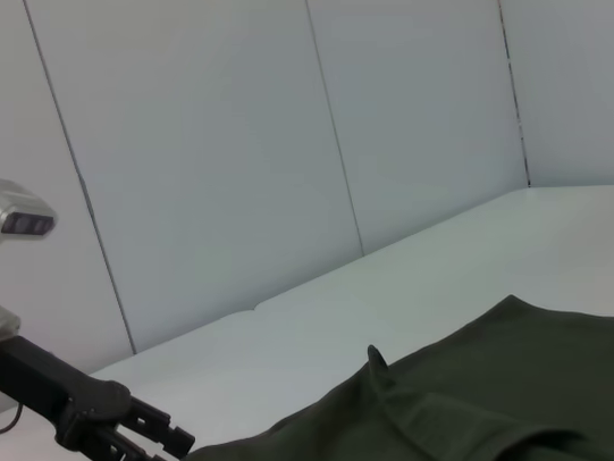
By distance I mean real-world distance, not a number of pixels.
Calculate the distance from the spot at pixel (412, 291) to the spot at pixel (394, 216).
~28.4 cm
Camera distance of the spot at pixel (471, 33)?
~117.4 cm
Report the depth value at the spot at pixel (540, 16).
~113.4 cm
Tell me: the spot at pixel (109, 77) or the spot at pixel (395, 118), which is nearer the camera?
the spot at pixel (109, 77)
